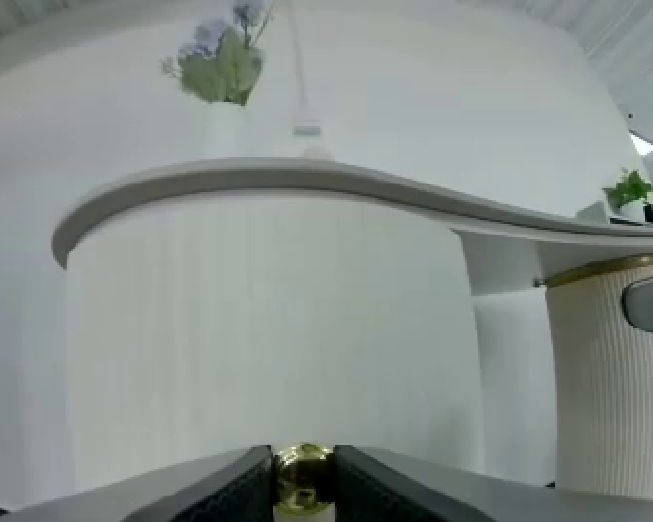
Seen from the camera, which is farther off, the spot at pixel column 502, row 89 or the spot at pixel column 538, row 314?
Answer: the spot at pixel column 502, row 89
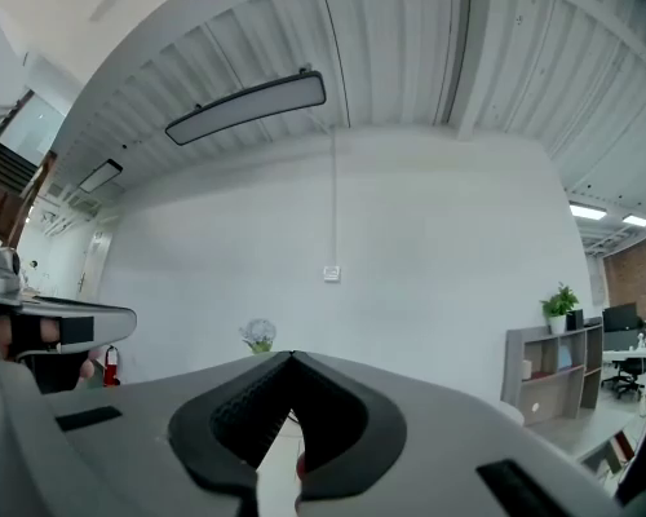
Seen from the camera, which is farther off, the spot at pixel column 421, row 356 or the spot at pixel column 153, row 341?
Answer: the spot at pixel column 153, row 341
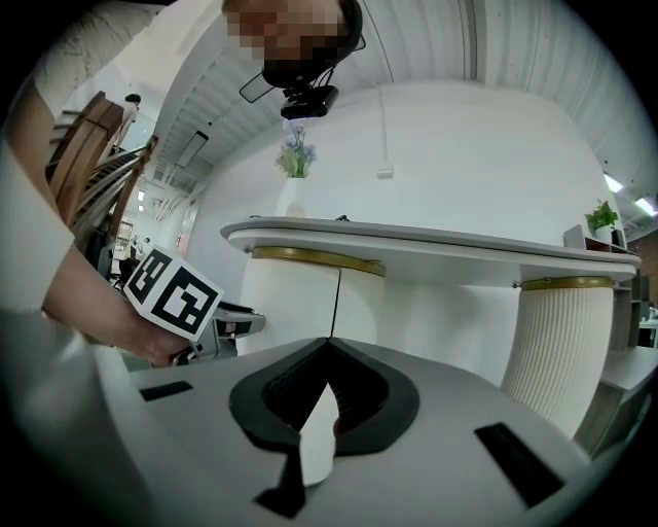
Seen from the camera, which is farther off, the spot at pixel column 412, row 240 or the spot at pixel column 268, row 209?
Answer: the spot at pixel column 268, row 209
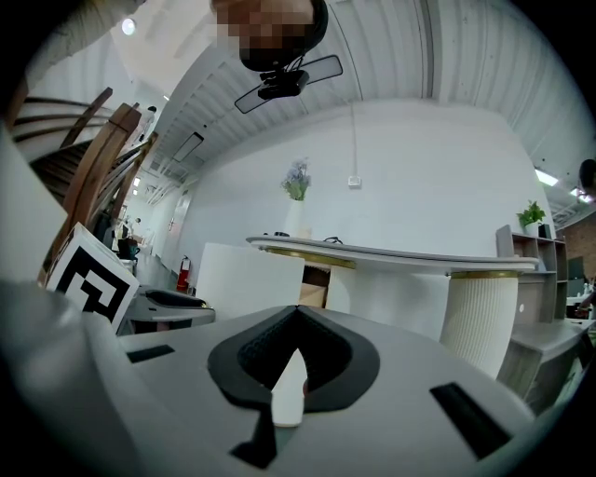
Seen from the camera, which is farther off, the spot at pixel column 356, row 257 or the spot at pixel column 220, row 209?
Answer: the spot at pixel column 220, row 209
